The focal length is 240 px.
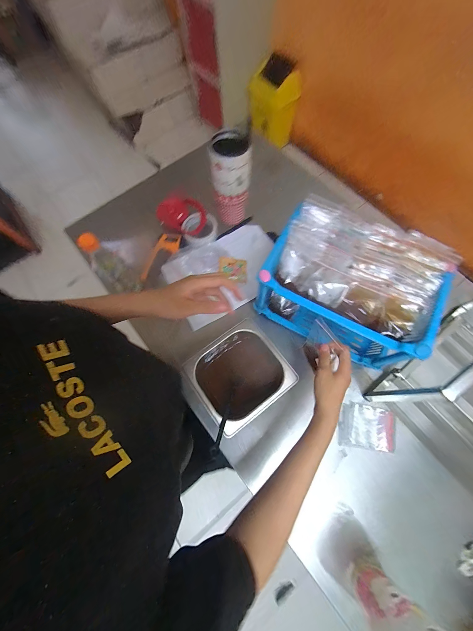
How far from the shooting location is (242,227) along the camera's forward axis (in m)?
0.692

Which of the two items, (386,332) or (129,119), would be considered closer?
(386,332)

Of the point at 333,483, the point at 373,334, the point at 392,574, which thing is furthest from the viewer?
the point at 333,483

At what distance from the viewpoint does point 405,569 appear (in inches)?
18.90

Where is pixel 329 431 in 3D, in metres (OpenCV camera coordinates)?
(0.144, 0.178, 0.371)

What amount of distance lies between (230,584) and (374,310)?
0.430 meters

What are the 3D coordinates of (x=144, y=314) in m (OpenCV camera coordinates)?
(-0.125, -0.001, 0.325)

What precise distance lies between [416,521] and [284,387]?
0.435 meters

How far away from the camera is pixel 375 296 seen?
433mm

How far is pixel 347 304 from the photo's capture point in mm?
440

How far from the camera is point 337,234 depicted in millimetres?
461

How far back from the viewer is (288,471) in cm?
34.8

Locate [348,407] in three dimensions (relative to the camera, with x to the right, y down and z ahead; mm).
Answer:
(249, 205, 539)

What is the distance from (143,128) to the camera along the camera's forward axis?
1.868 metres

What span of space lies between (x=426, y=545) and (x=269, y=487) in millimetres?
422

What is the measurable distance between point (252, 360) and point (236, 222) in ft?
1.370

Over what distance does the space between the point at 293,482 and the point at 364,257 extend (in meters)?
0.398

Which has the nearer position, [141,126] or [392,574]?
[392,574]

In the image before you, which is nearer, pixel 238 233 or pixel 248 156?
pixel 248 156

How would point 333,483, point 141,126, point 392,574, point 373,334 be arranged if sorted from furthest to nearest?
point 141,126 > point 333,483 > point 392,574 > point 373,334

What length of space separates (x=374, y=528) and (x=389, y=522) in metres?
0.037

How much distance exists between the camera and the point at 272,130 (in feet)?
5.867

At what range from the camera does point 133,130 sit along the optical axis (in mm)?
2083
